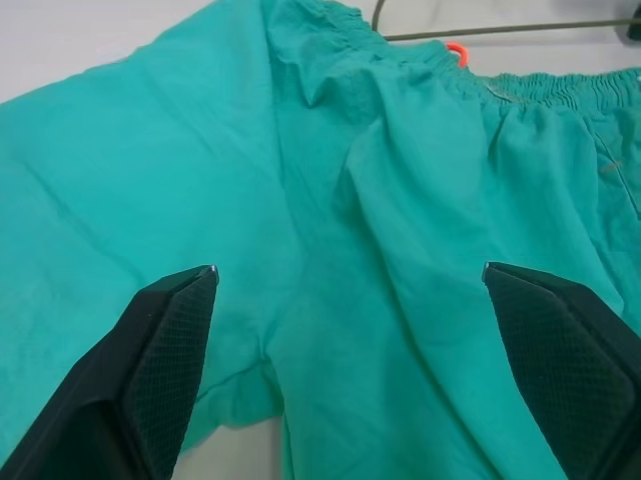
range to the surface at x=480, y=186 = 8 inches
range to the surface at x=577, y=165 = 8 inches
range to the surface at x=102, y=126 = 9 inches
range to the surface at x=326, y=270 = 7 inches
range to the surface at x=517, y=369 = 3 inches
range to the surface at x=319, y=307 = 7 inches
Distance (the surface at x=517, y=369, the surface at x=480, y=186) = 5 inches
